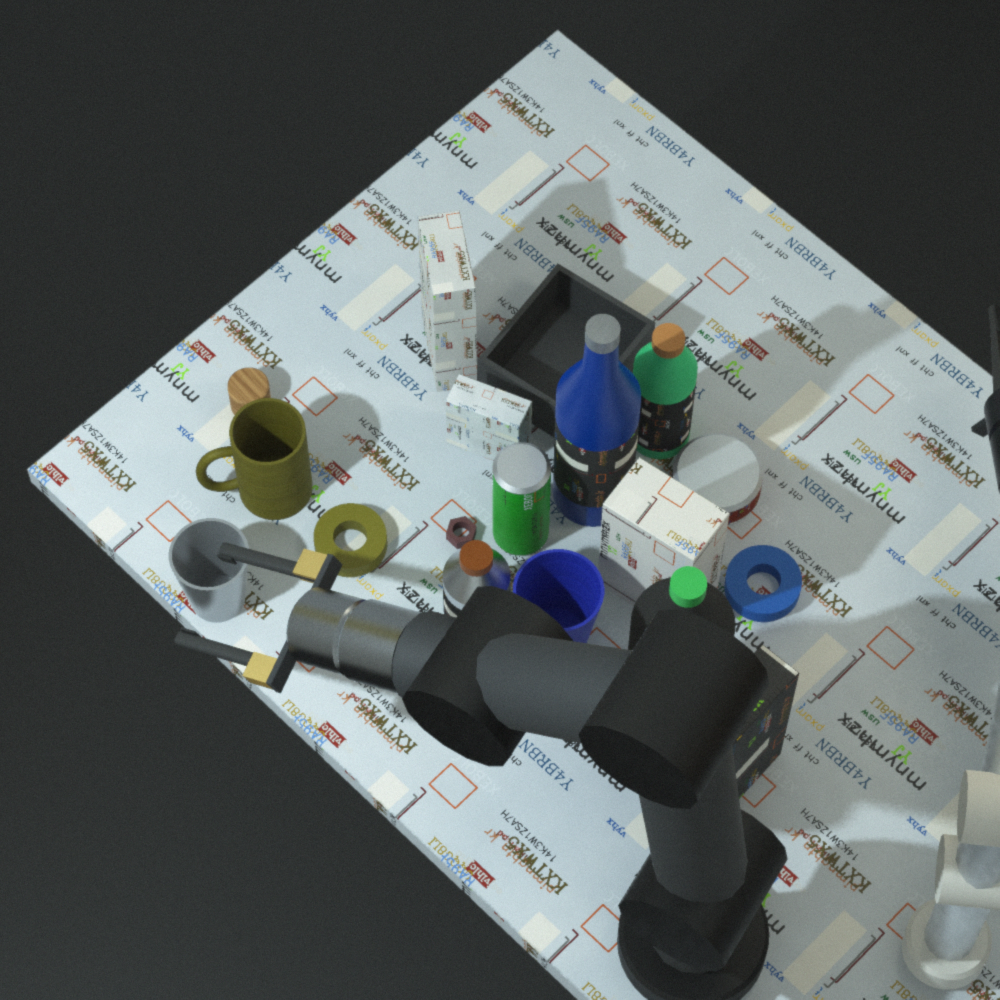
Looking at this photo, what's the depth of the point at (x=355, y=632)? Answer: Close to 2.33 meters.
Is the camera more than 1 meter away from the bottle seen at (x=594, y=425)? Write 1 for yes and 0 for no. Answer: 1
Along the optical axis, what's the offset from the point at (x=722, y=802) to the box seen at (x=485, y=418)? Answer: Around 0.48 meters, I think.
